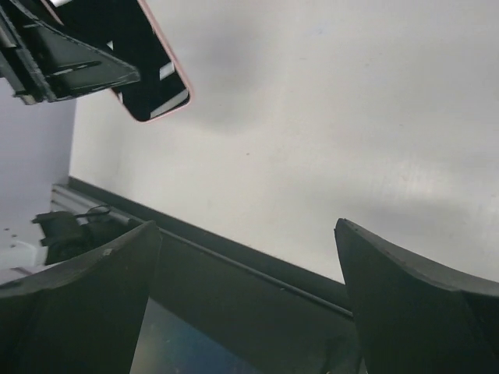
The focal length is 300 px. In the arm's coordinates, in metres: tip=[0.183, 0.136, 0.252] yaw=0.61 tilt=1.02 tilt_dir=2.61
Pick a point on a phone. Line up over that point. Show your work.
Phone: at (123, 25)
Going straight down, the gripper lands at: (370, 206)
Gap right in the image ≈ -0.160 m
Gap up in the image ≈ 0.168 m
Image right, in the arm's axes = (cos(yaw), sin(yaw)) = (cos(0.61), sin(0.61)) = (0.820, 0.573)
Image up, in the arm's axes = (-sin(yaw), cos(yaw)) = (-0.573, 0.820)
Move = gap right * image right + gap up * image up = -0.160 * (0.820, 0.573) + 0.168 * (-0.573, 0.820) = (-0.227, 0.046) m
Target = tip + move = (0.183, 0.136) + (-0.227, 0.046) = (-0.044, 0.182) m
Length of the move = sqrt((-0.227)^2 + 0.046^2) = 0.232 m
Lined up to begin with (within 0.02 m)? 0.232 >= 0.02, so no
